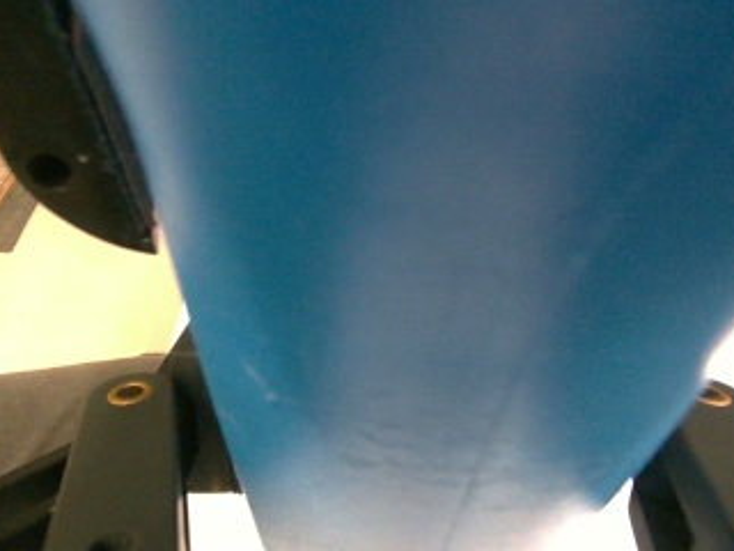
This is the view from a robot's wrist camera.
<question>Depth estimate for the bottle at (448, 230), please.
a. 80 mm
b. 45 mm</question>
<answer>b</answer>
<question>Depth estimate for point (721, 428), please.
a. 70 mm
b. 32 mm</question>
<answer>a</answer>
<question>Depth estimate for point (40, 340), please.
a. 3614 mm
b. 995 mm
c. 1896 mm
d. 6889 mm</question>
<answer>b</answer>
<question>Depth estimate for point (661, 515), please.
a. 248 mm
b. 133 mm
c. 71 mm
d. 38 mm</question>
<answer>c</answer>
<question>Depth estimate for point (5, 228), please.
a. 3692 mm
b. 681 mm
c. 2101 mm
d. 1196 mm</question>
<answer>d</answer>
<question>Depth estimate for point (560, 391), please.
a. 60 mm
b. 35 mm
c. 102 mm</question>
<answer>a</answer>
